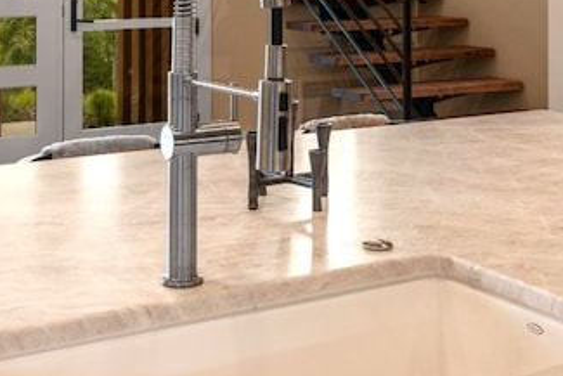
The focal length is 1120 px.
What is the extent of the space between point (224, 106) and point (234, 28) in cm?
51

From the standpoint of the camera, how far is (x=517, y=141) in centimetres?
241

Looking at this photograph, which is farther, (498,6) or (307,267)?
(498,6)

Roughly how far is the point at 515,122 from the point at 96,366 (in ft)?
5.40

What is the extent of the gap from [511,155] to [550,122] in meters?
0.47

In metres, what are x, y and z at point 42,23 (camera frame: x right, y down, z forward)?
(-1.36, -0.93, 6.34)

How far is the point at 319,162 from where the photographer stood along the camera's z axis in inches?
67.8

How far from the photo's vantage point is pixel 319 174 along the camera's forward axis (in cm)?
174

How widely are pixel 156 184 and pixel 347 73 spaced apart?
5.50m

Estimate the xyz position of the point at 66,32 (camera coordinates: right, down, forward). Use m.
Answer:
(-1.23, -0.90, 6.42)

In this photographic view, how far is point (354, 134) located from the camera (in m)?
2.55

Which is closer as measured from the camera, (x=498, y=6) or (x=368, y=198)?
(x=368, y=198)

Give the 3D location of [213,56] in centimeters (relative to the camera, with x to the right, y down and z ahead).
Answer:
(-41, -81, 684)

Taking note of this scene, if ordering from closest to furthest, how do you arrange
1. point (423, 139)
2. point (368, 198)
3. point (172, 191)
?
point (172, 191)
point (368, 198)
point (423, 139)

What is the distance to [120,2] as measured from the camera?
21.7 feet

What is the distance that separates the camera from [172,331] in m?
1.30

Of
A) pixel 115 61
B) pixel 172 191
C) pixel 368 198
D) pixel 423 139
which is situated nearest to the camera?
pixel 172 191

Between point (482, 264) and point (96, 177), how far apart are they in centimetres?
86

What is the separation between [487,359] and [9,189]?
93cm

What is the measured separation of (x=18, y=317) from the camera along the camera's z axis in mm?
1261

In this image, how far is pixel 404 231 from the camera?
1631mm

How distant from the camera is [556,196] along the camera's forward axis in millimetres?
1846
